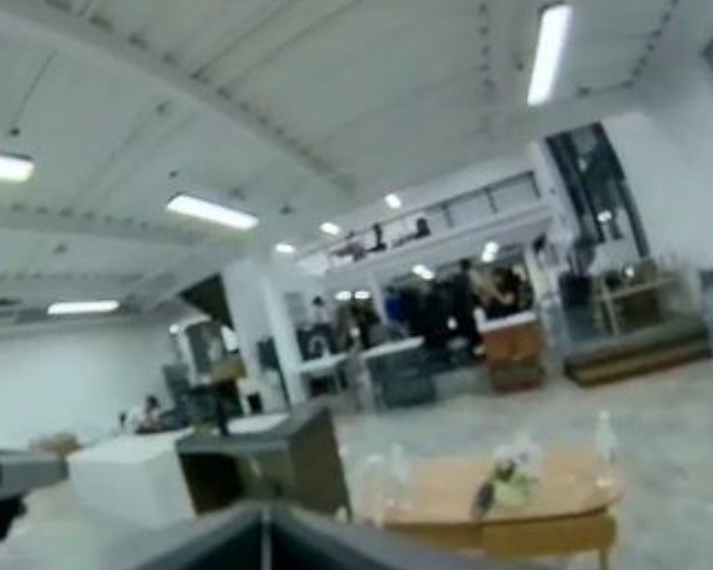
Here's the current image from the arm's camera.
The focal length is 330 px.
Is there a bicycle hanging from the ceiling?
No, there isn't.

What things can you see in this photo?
There are wooden tables, a small plant or flowers, clear bottles, box-shaped furniture, ceiling lights, white pillars, a balcony with a railing and some people in the background.

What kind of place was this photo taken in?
A large indoor hall with white walls

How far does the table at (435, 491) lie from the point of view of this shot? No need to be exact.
roughly 111 centimetres

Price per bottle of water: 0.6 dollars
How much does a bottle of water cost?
A bottle of water costs 0.6 dollars.

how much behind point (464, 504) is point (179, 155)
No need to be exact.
roughly 156 centimetres

